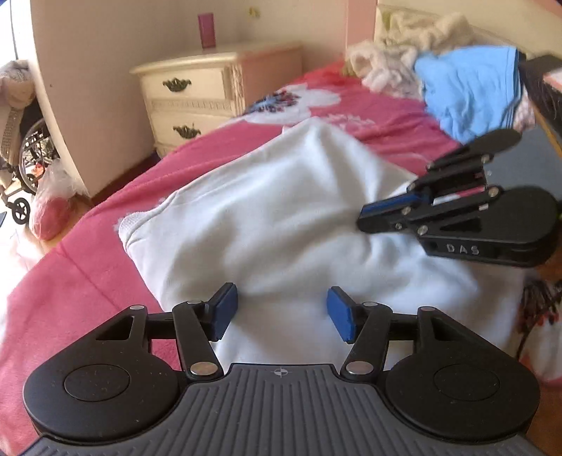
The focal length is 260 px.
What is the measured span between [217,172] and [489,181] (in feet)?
0.721

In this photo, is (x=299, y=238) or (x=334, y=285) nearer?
(x=334, y=285)

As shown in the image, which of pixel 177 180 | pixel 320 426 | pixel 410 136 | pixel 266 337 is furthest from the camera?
pixel 410 136

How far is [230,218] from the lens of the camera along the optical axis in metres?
0.184

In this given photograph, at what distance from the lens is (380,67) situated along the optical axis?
459 mm

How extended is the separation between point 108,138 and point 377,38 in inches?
44.35

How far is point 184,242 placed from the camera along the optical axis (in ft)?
0.546

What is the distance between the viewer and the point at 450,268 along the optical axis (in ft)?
0.503

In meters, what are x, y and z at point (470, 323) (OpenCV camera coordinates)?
(0.121, 0.059, 0.132)

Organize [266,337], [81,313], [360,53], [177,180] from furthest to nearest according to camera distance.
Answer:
[360,53]
[177,180]
[81,313]
[266,337]

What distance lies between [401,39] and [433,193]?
0.563m

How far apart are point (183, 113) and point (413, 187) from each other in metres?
0.880

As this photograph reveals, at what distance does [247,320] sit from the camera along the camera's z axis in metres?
0.137

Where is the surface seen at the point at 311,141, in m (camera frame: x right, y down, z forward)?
(0.030, -0.094, 0.258)

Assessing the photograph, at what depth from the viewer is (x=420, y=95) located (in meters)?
0.454

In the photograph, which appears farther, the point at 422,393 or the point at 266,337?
the point at 266,337

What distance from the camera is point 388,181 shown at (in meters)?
0.219

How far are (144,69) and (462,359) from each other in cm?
110.8

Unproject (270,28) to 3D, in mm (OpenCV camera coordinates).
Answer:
(-46, -846, 854)

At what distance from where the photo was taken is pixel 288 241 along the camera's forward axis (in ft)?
0.576

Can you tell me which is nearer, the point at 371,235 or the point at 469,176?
the point at 469,176

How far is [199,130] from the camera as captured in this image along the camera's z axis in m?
0.844

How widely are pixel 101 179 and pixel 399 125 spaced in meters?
1.227
